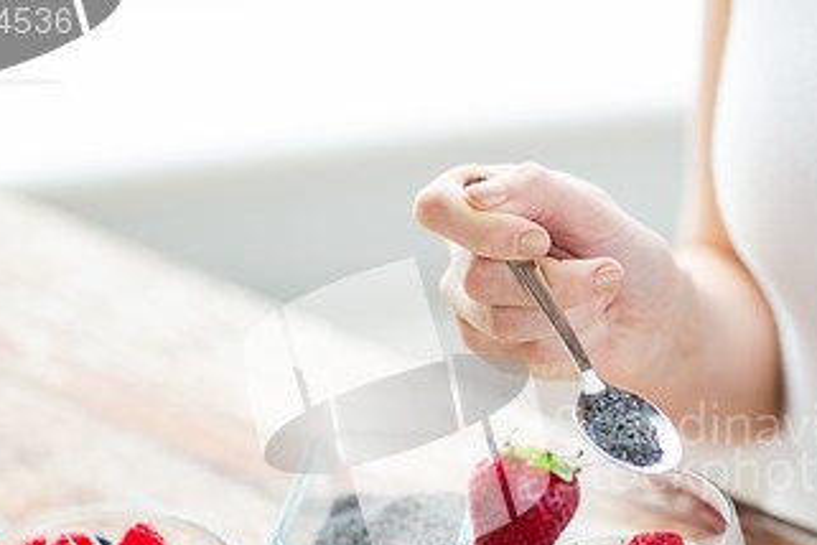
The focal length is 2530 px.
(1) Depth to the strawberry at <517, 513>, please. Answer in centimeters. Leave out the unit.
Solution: 84.4
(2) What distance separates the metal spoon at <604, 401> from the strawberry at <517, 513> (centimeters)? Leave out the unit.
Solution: 5.8
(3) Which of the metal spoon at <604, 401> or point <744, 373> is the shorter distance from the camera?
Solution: metal spoon at <604, 401>
